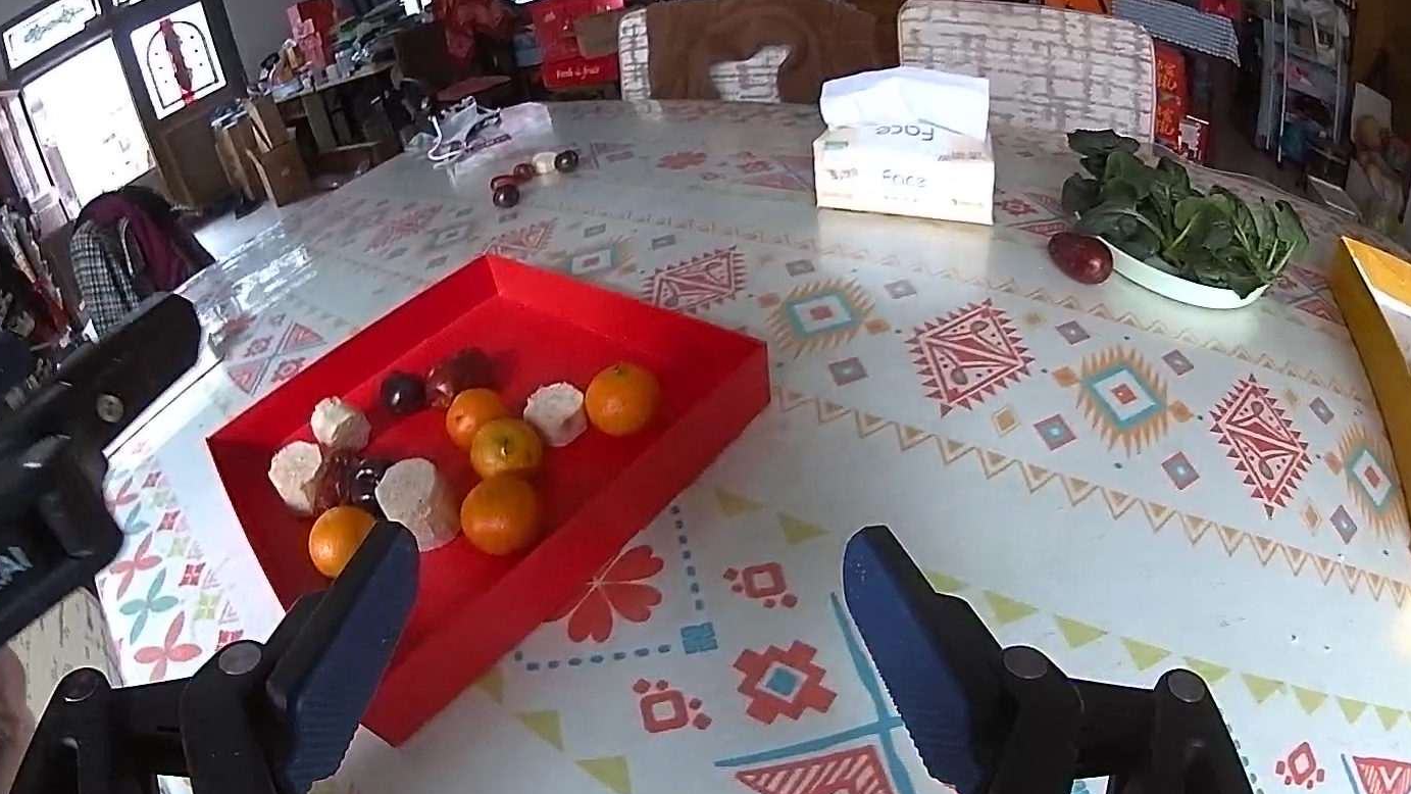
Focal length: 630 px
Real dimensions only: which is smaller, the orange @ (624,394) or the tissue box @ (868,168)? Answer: the orange
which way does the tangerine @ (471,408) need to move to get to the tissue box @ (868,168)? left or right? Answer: right
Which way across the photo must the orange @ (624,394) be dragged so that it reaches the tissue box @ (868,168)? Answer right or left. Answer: right
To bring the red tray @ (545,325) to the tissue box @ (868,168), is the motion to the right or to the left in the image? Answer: right
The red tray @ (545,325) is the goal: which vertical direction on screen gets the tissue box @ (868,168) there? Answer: down
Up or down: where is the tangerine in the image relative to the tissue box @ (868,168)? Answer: down
